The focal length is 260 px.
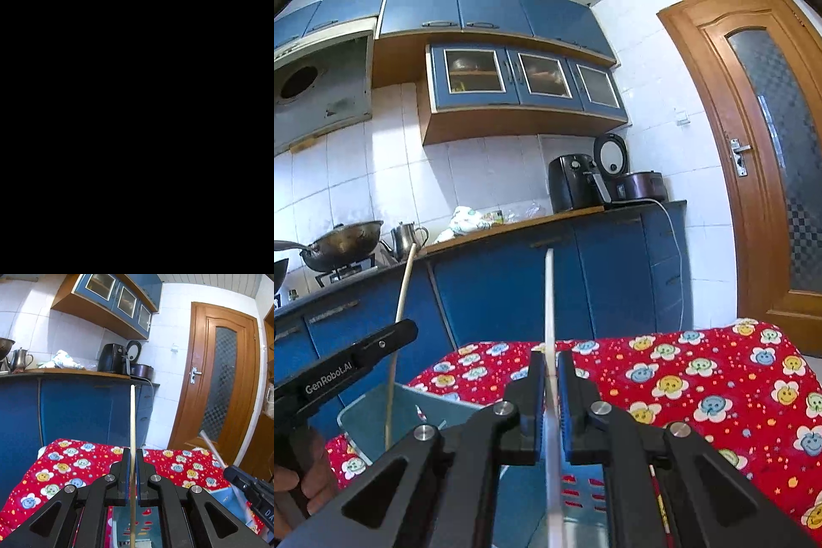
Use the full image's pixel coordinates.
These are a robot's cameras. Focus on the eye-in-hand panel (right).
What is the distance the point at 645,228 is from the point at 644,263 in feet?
0.491

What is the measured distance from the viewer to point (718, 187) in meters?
1.023

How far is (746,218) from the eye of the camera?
36.54 inches

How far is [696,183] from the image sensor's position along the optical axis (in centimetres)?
111.8

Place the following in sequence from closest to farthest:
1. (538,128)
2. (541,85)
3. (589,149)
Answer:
(541,85)
(538,128)
(589,149)

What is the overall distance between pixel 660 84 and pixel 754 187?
74.3cm

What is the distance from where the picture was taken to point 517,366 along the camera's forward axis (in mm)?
369

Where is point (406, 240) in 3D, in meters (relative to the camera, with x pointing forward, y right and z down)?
(0.913, -0.559, -0.141)

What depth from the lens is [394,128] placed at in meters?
0.924

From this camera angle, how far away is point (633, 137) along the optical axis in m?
1.330

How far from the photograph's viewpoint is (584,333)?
88.6cm

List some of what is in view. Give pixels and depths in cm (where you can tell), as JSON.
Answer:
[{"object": "bin", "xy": [379, 415], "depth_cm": 14.7}, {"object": "white chopstick", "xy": [549, 304]}, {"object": "red flowered cloth", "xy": [738, 379], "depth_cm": 20.4}]

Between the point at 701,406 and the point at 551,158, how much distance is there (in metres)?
1.415

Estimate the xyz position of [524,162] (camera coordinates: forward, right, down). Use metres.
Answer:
(1.283, -0.125, -0.592)

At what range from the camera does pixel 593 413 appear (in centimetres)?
7.2

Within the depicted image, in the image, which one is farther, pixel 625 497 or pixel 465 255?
pixel 465 255

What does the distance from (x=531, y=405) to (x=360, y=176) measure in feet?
4.065

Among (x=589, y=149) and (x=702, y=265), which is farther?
(x=589, y=149)
